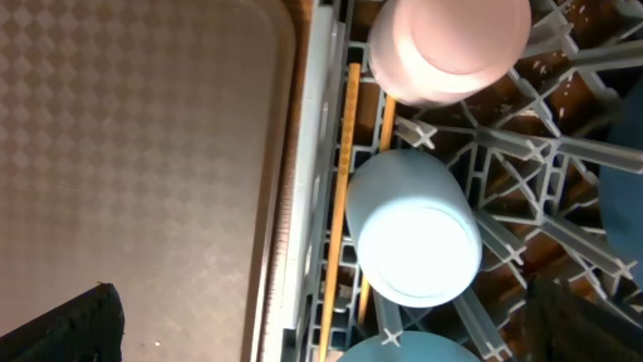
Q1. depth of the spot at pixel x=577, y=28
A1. 0.262 metres

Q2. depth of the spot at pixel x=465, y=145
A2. 0.279 metres

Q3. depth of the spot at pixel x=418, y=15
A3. 0.171 metres

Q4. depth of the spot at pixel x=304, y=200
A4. 0.201 metres

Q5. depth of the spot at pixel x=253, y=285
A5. 0.317 metres

